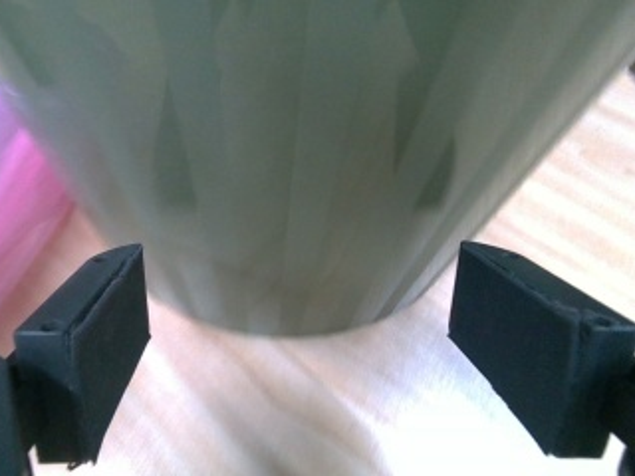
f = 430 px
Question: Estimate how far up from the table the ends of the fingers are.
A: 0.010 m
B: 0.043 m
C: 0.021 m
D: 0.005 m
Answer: B

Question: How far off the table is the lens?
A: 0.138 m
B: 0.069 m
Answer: A

